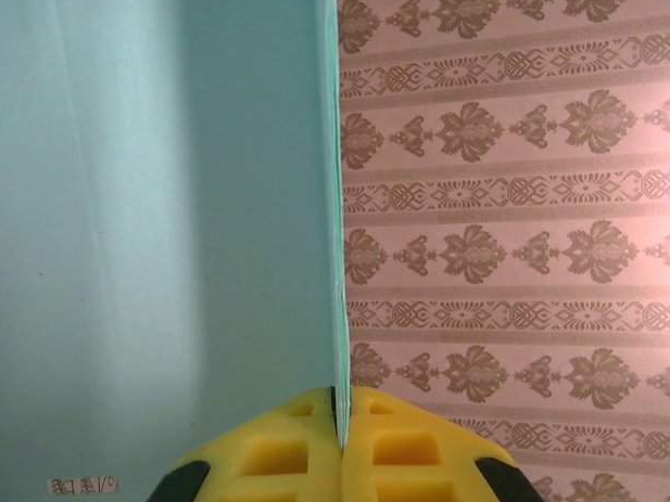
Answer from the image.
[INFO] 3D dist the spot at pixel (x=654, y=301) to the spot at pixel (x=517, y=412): 19.1 centimeters
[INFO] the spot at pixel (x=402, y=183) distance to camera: 50.8 centimeters
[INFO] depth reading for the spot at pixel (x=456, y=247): 49.7 centimeters
